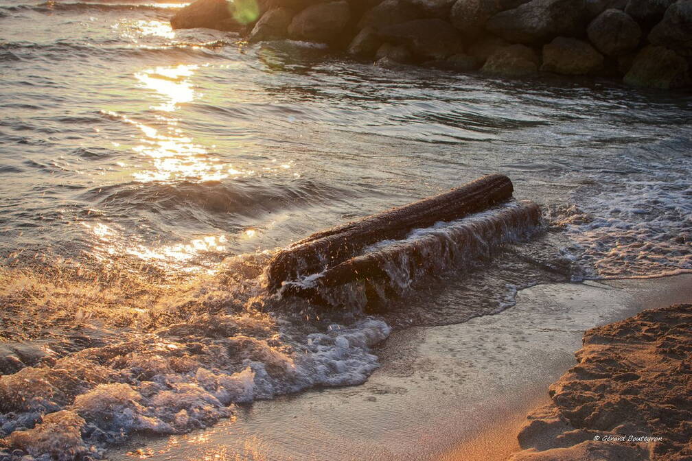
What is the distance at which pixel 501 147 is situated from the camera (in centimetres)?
912

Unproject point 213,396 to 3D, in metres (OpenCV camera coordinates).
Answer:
(-0.61, 0.77, 2.86)

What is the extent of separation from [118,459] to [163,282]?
1816 millimetres

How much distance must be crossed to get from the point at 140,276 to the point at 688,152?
8116mm

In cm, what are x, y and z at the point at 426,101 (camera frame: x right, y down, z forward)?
(169, -270, 1287)

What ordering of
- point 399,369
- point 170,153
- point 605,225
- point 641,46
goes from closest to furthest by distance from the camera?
point 399,369 < point 605,225 < point 170,153 < point 641,46

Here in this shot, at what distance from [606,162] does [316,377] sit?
651cm

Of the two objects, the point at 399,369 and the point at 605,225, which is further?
the point at 605,225

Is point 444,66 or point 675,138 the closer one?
point 675,138

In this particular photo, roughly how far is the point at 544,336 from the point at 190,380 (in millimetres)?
2072

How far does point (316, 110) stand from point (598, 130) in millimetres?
4933

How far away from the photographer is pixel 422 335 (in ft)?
12.2

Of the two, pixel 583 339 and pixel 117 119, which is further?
pixel 117 119

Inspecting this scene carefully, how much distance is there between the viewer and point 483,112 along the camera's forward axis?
1217 cm

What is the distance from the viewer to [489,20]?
18.2 m

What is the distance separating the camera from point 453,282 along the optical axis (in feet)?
14.8

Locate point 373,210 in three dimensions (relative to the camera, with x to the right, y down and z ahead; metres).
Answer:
(0.26, -0.20, 5.95)

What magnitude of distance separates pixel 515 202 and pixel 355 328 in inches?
103

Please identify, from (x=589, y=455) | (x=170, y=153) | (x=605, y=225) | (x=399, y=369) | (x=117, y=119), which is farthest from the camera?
(x=117, y=119)

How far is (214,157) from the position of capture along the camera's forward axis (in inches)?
291

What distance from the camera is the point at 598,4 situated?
58.1 feet

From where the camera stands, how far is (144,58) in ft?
51.5

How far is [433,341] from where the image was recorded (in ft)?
11.9
